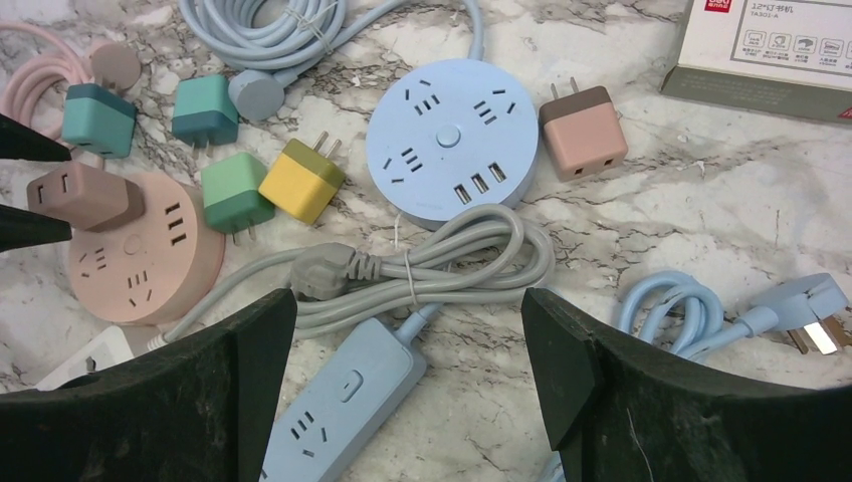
1. how far till the fingertips are even with the plug located at (578,117)
(A) 138 millimeters (B) 96 millimeters
(A)
2. am I lined up on the round light blue socket hub to within 20 millimeters
(A) Yes (B) No
(B)
3. The white cardboard box located at (762,55) — depth?
(A) 355 millimeters (B) 233 millimeters
(B)
4. Is the pointing axis of your fingers within 40 millimeters of the plug located at (578,117)?
(A) Yes (B) No
(B)
5. Need to know: does aligning with the white cardboard box located at (762,55) require a leftward move of the jaws?
(A) No (B) Yes
(A)
6. How far ahead along the tool axis is the round light blue socket hub from the TCP?
(A) 61 millimeters (B) 146 millimeters (C) 95 millimeters (D) 40 millimeters
(B)
